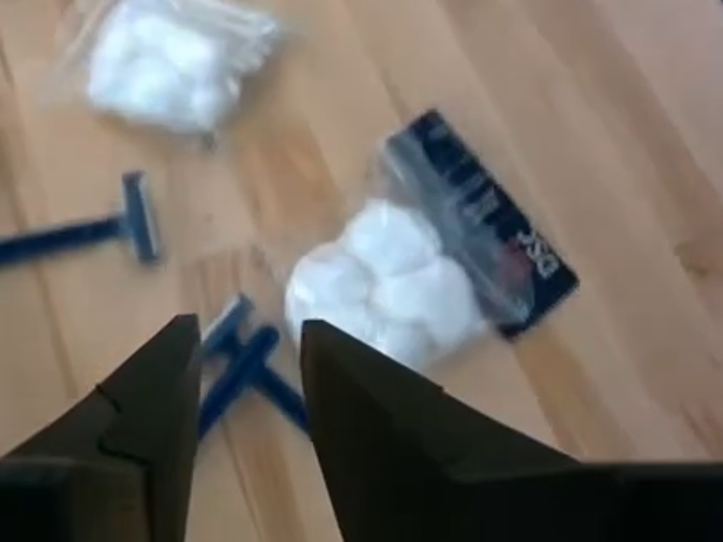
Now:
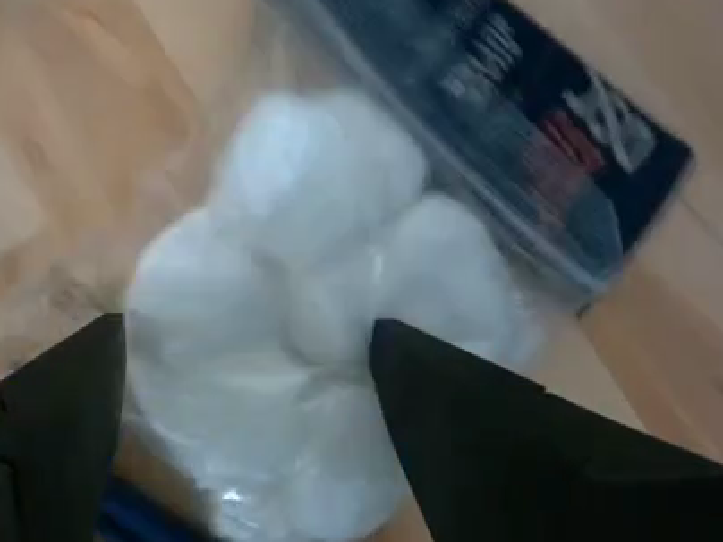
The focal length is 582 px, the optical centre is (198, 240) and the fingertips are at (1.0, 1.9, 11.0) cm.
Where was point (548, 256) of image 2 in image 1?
[499, 303]
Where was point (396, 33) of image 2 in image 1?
[442, 185]
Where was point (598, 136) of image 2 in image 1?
[531, 256]
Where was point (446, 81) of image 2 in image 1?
[461, 210]
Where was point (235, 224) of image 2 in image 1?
[349, 253]
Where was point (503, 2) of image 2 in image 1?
[495, 184]
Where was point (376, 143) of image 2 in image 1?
[423, 231]
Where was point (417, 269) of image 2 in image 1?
[433, 287]
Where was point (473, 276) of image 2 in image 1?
[459, 296]
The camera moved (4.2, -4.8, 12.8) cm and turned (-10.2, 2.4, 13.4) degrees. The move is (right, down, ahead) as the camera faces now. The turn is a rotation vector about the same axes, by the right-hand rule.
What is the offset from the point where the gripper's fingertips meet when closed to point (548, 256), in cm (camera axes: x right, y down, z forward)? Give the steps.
Match in image 1: (499, 303)
Lens distortion: small
Corrected for the turn = (499, 303) rotated by (10.2, -2.4, -13.4) degrees = (465, 132)
Shift in y = 132 - 256 = -124 px
Pixels from centre = 132 - 240 = -108 px
Depth = (focal length * move down - pixels from centre * move ahead) / shift = (582 * (-4.8) - (-108) * 12.8) / (-124) = (-2793.6 - (-1382.4)) / (-124) = -1411.2 / (-124) = 11.4 cm
Right of the camera = (x - centre x) * depth / focal length = (548 - 198) * 11.4 / 582 = 6.9 cm
Down from the camera = (y - centre y) * depth / focal length = (256 - 240) * 11.4 / 582 = 0.3 cm
From the fingertips = (right, down, depth) - fingertips = (6.9, 0.3, 11.4) - (1.0, 1.9, 11.0) = (5.9, -1.6, 0.4) cm
Would closing now pinch that exact spot? no
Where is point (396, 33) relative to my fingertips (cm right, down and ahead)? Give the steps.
Match in image 1: (442, 185)
Lens distortion: small
Corrected for the turn = (442, 185) rotated by (10.2, -2.4, -13.4) degrees = (391, 26)
Shift in y = 26 - 33 = -7 px, too small to triangulate
Depth by eye: about 11.3 cm
Right of the camera = (x - centre x) * depth / focal length = (396 - 198) * 11.3 / 582 = 3.8 cm
Down from the camera = (y - centre y) * depth / focal length = (33 - 240) * 11.3 / 582 = -4.0 cm
From the fingertips = (right, down, depth) - fingertips = (3.8, -4.0, 11.3) - (1.0, 1.9, 11.0) = (2.8, -5.9, 0.3) cm
Would closing now pinch that exact spot? no
